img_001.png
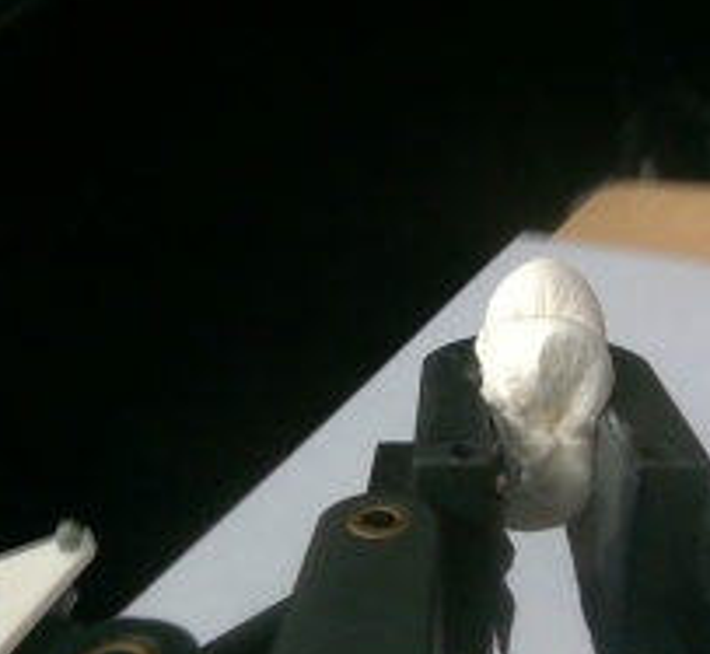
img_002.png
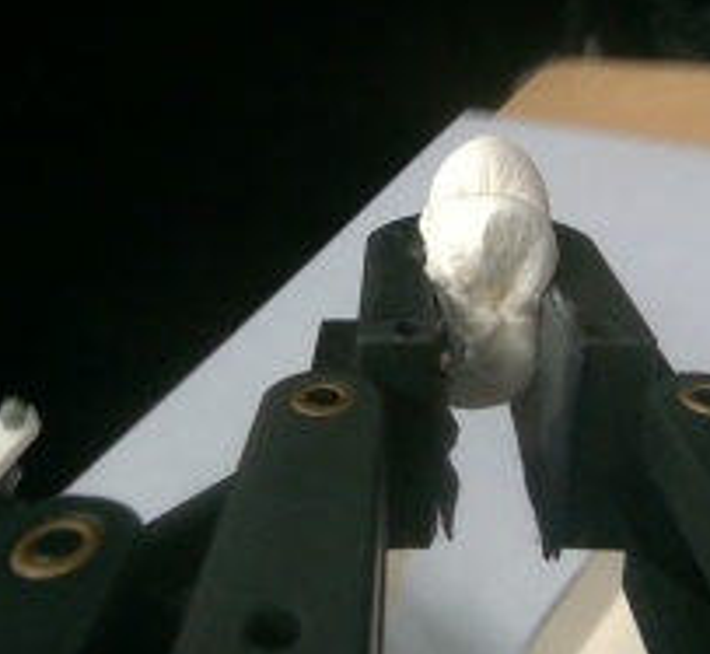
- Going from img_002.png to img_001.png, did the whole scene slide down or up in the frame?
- down
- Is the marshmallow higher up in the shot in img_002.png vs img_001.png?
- yes
